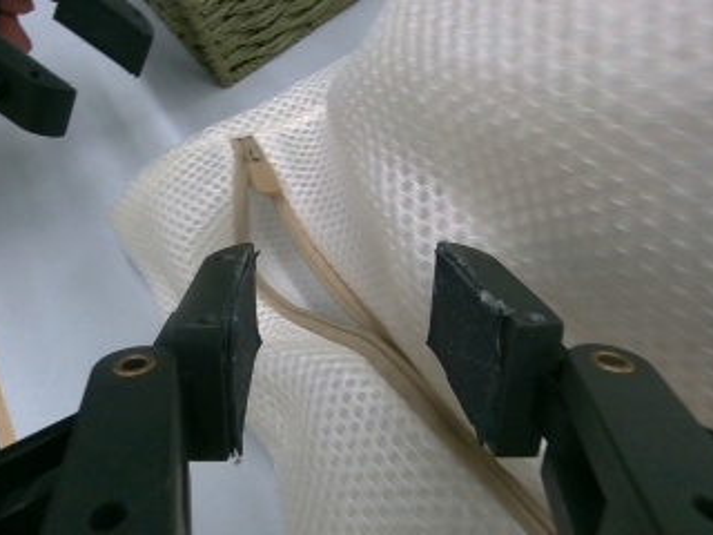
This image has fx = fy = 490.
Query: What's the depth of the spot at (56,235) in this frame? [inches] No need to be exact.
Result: about 10 in
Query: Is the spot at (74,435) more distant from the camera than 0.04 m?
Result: yes
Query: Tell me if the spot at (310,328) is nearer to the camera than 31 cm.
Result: yes
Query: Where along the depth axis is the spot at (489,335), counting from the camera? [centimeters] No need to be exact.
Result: about 8 cm
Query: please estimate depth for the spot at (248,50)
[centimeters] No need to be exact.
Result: about 26 cm
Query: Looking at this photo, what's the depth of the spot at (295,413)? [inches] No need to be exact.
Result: about 6 in
